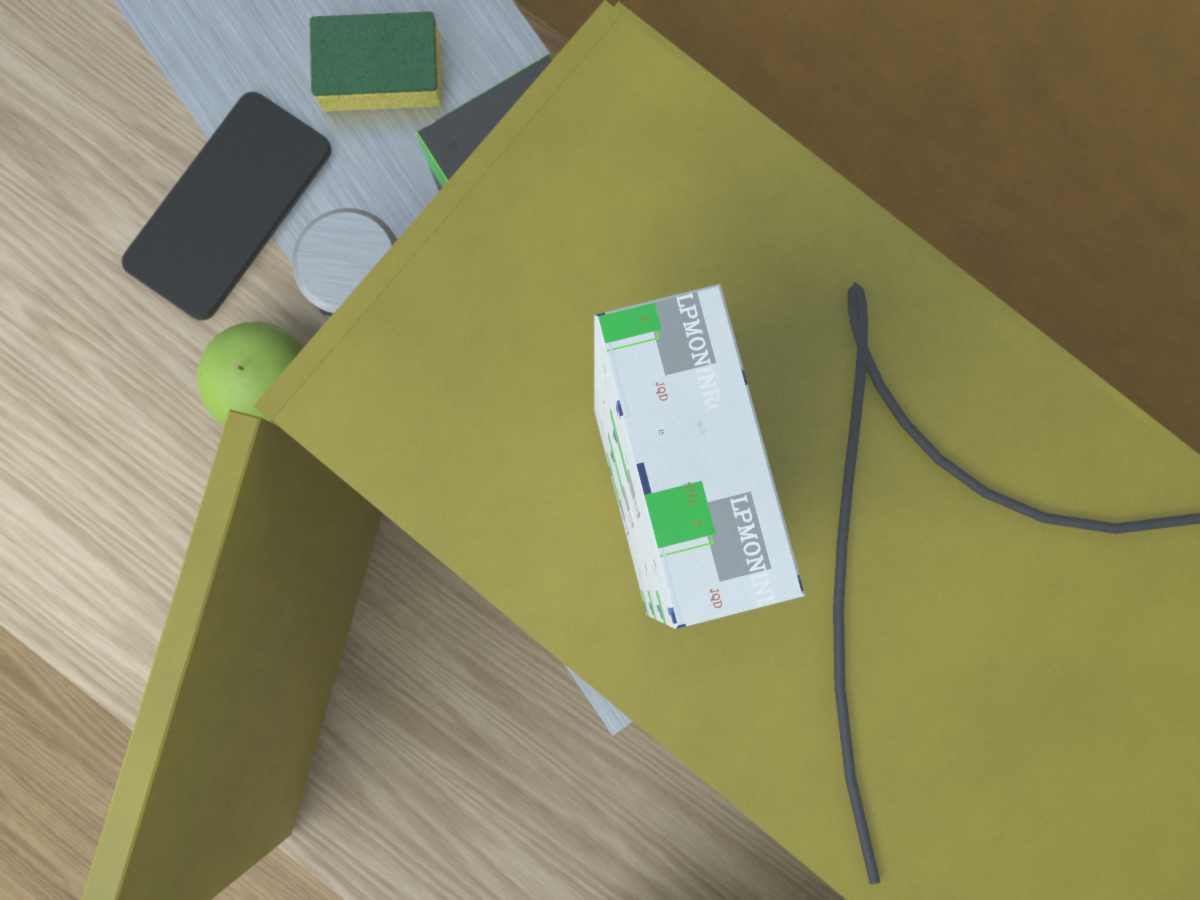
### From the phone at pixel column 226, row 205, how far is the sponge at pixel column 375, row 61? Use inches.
6

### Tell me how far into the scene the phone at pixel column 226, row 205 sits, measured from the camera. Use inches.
33

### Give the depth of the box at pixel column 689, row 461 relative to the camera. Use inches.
13

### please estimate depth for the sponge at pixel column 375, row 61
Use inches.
32

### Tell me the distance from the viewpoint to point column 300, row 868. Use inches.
63

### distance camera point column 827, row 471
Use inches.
20

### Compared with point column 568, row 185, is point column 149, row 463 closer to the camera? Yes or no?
no

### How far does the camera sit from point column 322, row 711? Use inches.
31

